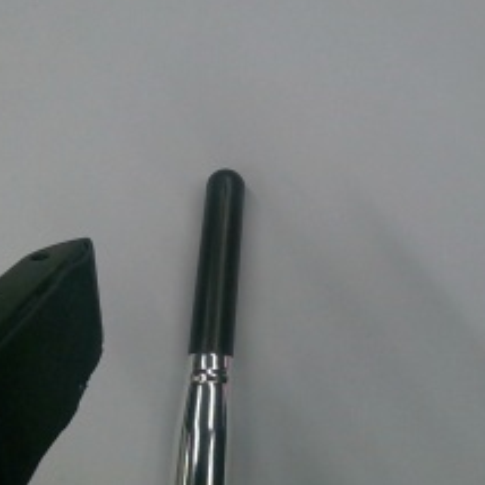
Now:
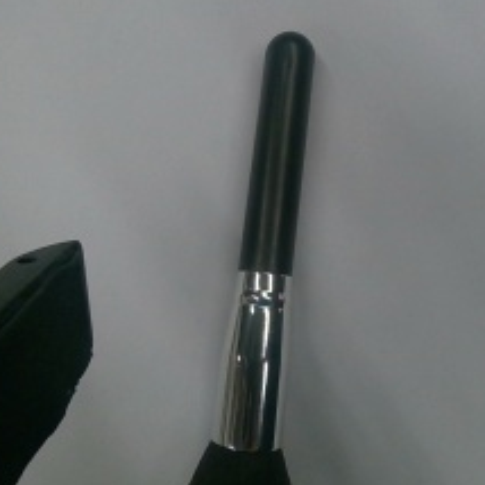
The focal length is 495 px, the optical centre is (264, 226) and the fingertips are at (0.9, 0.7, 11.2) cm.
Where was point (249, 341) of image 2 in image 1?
[198, 414]
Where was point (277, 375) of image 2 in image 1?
[223, 441]
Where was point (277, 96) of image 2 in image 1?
[217, 215]
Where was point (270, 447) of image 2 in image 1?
out of view
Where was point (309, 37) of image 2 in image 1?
[240, 173]
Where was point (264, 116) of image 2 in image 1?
[206, 231]
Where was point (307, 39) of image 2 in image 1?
[238, 174]
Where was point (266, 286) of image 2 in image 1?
[211, 365]
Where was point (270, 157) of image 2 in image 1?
[212, 261]
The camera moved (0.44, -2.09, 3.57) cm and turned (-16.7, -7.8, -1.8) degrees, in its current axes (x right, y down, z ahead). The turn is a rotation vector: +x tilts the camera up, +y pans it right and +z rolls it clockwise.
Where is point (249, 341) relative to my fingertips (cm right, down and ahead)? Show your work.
Same point in image 1: (198, 414)
Lens distortion: small
Corrected for the turn = (198, 414) rotated by (16.7, 7.8, 1.8) degrees = (265, 259)
Shift in y = 259 − 341 = -82 px
Pixels from centre = 259 − 226 = 33 px
Depth = (focal length × move down − pixels from centre × move ahead) ÷ shift = (495 × (-2.09) − 33 × 3.57) ÷ (-82) = (-1034.55 − 117.81) ÷ (-82) = -1152.36 ÷ (-82) = 14.1 cm
Right of the camera = (x − centre x) × depth ÷ focal length = (249 − 264) × 14.1 ÷ 495 = -0.4 cm
Down from the camera = (y − centre y) × depth ÷ focal length = (341 − 226) × 14.1 ÷ 495 = 3.3 cm
From the fingertips = (right, down, depth) − fingertips = (-0.4, 3.3, 14.1) − (0.9, 0.7, 11.2) = (-1.3, 2.6, 2.9) cm
Would closing now pinch that exact spot? no
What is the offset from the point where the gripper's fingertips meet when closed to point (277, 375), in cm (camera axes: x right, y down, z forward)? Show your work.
Same point in image 1: (223, 441)
Lens distortion: small
Corrected for the turn = (223, 441) rotated by (16.7, 7.8, 1.8) degrees = (287, 284)
Shift in y = 284 − 375 = -91 px
Pixels from centre = 284 − 226 = 58 px
Depth = (focal length × move down − pixels from centre × move ahead) ÷ shift = (495 × (-2.09) − 58 × 3.57) ÷ (-91) = (-1034.55 − 207.06) ÷ (-91) = -1241.61 ÷ (-91) = 13.6 cm
Right of the camera = (x − centre x) × depth ÷ focal length = (277 − 264) × 13.6 ÷ 495 = 0.4 cm
Down from the camera = (y − centre y) × depth ÷ focal length = (375 − 226) × 13.6 ÷ 495 = 4.1 cm
From the fingertips = (right, down, depth) − fingertips = (0.4, 4.1, 13.6) − (0.9, 0.7, 11.2) = (-0.5, 3.4, 2.4) cm
Would closing now pinch that exact spot? no
